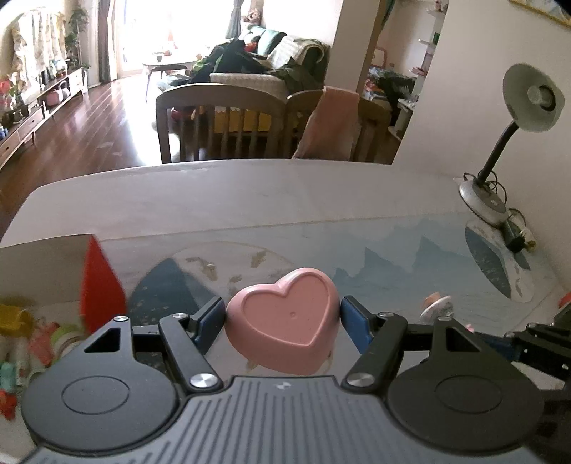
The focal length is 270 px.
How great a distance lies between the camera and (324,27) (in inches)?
59.16

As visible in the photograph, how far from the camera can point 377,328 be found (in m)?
0.104

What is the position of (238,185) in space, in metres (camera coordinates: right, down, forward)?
(-0.077, -0.092, 0.435)

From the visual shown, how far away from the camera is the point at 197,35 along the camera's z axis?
3057 millimetres

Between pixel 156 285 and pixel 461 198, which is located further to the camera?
pixel 461 198

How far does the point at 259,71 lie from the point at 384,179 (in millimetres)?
1701

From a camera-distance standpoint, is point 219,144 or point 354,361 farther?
point 219,144

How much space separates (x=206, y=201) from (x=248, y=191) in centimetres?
7.1

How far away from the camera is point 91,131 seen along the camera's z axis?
1.927m

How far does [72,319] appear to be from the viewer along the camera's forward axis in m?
0.227

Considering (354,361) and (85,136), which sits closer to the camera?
(354,361)

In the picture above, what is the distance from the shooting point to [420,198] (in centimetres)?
51.5

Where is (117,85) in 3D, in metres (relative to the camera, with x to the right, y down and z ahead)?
(-2.458, -2.290, 2.883)

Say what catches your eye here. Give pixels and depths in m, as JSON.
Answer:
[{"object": "desk lamp", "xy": [498, 150], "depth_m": 0.481}, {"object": "pink heart dish", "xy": [284, 328], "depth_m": 0.128}, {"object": "red box", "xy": [96, 286], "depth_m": 0.185}]

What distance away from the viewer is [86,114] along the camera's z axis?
218.6 centimetres

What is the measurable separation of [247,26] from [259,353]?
4.338 metres

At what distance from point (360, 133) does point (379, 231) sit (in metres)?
0.722

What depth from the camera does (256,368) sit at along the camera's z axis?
0.809ft
